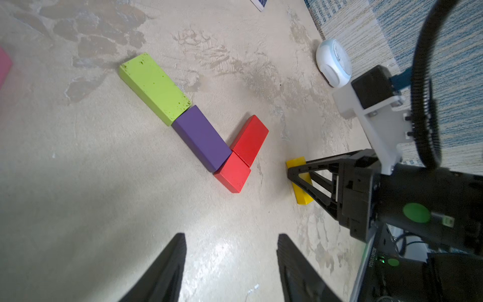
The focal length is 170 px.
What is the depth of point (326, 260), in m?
0.248
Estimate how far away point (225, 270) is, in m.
0.162
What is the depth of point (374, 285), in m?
0.286
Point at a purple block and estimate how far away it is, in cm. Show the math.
Position in the image: (192, 126)
Edges: (182, 114), (223, 163)
Apparent size = √((223 − 182)² + (163 − 114)²) = 64 px
Real size ≈ 6.0 cm
Distance from the camera = focal length × real size / apparent size = 170 × 6.0 / 64 = 15.9 cm
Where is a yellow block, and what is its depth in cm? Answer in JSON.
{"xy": [304, 199], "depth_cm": 23.6}
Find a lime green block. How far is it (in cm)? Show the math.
Position in the image: (141, 73)
Edges: (141, 99), (167, 75)
Apparent size = √((167 − 141)² + (99 − 75)²) = 35 px
Real size ≈ 3.3 cm
Distance from the camera = focal length × real size / apparent size = 170 × 3.3 / 35 = 16.0 cm
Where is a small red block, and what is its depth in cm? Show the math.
Position in the image: (247, 144)
Edges: (239, 132), (260, 147)
Apparent size = √((260 − 239)² + (147 − 132)²) = 26 px
Real size ≈ 3.2 cm
Distance from the camera = focal length × real size / apparent size = 170 × 3.2 / 26 = 20.9 cm
